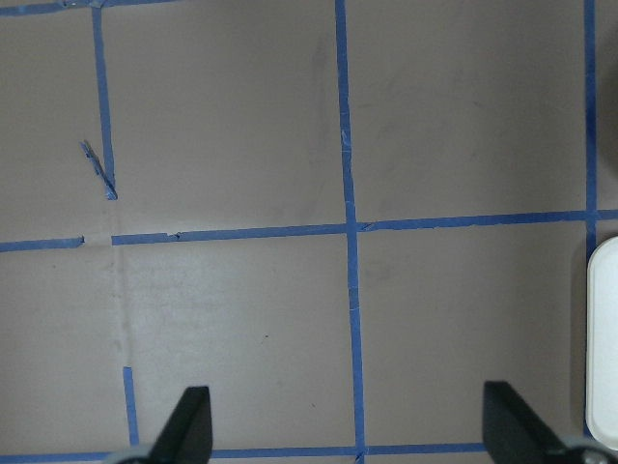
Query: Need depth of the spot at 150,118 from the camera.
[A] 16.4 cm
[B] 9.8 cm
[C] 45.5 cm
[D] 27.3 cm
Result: C
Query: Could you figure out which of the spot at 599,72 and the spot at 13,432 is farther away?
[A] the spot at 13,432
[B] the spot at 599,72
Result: A
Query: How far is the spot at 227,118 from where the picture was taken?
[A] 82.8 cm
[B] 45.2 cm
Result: B
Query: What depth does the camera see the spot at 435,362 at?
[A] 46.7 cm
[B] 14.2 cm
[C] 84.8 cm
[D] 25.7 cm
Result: A
